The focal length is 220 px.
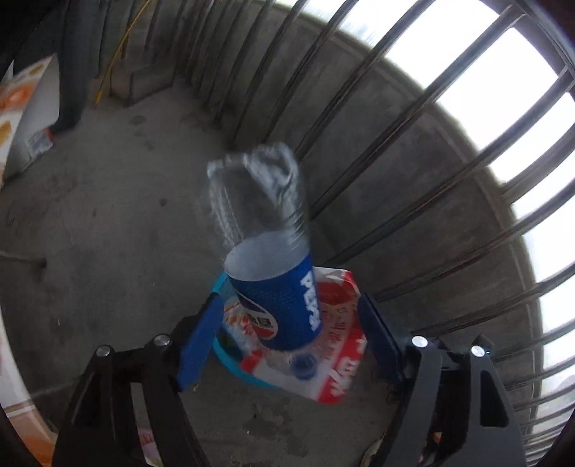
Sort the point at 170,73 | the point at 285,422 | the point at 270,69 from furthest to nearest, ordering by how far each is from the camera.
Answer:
the point at 170,73, the point at 270,69, the point at 285,422

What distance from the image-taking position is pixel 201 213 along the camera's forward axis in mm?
617

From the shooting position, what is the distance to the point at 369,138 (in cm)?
51.2

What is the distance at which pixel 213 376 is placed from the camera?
443 mm

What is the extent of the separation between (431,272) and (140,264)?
69.6 cm

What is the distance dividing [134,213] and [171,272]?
0.21 metres

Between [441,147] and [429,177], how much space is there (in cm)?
8.5

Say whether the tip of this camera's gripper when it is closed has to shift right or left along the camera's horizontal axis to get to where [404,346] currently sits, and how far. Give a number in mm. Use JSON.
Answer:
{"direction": "right", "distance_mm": 46}

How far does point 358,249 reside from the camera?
0.52 meters

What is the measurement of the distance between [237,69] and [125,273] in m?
0.76

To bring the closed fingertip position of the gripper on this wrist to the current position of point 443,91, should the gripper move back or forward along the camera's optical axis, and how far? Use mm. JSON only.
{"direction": "forward", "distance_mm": 115}

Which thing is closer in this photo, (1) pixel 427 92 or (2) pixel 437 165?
(1) pixel 427 92

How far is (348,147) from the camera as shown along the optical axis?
56.9cm

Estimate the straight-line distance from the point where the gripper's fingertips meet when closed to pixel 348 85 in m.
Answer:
0.45

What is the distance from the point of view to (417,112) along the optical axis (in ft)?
0.99

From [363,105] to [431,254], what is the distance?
43.8 cm

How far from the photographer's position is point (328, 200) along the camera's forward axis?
1.779 ft

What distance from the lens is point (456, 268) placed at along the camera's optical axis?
1.161 feet

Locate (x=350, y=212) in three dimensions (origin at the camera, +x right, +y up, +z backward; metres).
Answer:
(0.195, 0.093, -0.656)

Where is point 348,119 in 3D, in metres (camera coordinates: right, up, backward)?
(0.167, 0.341, -0.527)

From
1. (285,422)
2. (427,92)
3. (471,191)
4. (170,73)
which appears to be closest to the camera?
(427,92)

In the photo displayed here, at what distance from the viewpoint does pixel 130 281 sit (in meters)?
0.44

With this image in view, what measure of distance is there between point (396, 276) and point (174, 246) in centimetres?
64.8

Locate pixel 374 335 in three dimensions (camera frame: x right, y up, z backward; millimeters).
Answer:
(40, -43, -89)

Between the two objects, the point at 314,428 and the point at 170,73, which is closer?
the point at 314,428

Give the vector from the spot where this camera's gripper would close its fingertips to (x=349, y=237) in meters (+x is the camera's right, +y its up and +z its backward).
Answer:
(0.200, 0.050, -0.566)

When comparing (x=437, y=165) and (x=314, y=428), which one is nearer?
(x=437, y=165)
